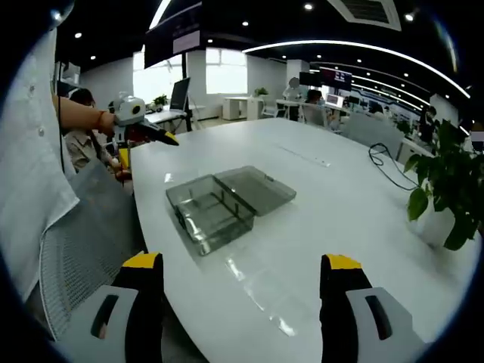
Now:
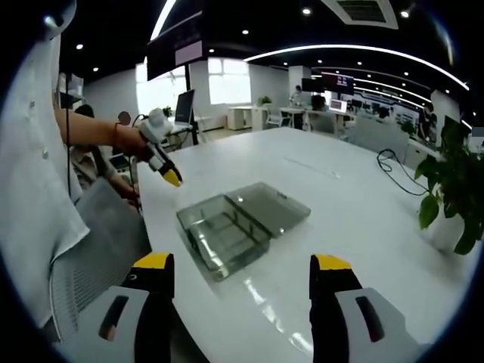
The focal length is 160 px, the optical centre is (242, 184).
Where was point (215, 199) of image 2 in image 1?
[204, 179]
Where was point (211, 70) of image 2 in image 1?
[208, 60]
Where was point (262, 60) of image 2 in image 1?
[261, 52]
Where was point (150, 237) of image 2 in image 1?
[139, 213]
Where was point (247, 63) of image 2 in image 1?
[245, 54]
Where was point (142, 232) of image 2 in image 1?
[132, 211]
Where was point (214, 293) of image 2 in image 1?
[198, 266]
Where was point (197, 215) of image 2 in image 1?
[185, 194]
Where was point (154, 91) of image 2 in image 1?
[151, 79]
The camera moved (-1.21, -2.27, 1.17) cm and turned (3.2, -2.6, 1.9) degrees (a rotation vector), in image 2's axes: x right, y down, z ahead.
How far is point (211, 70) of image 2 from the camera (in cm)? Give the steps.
In image 1: (208, 60)
Lens distortion: too large to triangulate
Estimated depth ≈ 430.4 cm
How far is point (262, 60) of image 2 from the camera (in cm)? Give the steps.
In image 1: (261, 52)
Lens distortion: too large to triangulate
Estimated depth ≈ 469.0 cm
